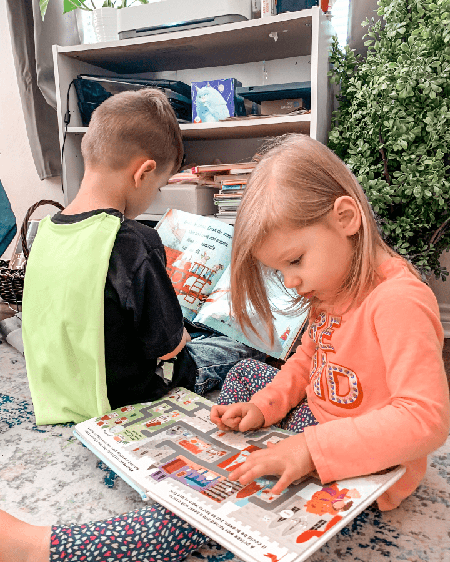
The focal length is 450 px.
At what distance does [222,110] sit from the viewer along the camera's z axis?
1.50 metres

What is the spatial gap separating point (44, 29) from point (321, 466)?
2.01 metres

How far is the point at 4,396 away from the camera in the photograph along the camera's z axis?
43.6 inches

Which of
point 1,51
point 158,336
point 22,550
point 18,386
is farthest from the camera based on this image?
point 1,51

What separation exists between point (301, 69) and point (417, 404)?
146cm

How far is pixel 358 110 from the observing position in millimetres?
1258

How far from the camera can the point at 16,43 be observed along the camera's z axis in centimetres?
200

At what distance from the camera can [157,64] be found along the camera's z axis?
5.84 ft

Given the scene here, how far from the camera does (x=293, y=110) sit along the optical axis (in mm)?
1397

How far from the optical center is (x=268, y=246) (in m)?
0.62

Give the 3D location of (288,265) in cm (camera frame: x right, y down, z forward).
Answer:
(9, -2, 63)

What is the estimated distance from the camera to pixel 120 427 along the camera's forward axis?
0.76m

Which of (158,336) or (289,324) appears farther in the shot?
(289,324)

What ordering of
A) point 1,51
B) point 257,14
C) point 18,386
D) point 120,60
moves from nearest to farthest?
point 18,386 < point 257,14 < point 120,60 < point 1,51

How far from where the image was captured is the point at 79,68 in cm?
176

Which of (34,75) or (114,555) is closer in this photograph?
(114,555)

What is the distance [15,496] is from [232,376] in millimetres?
427

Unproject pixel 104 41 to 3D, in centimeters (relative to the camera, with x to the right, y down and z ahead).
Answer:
(-44, -88, 166)

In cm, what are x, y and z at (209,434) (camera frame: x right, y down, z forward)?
(-2, 25, 72)

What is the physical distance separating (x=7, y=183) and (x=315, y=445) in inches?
93.9

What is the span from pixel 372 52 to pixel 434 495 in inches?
43.5

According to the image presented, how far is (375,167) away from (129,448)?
959 millimetres

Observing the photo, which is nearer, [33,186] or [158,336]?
[158,336]
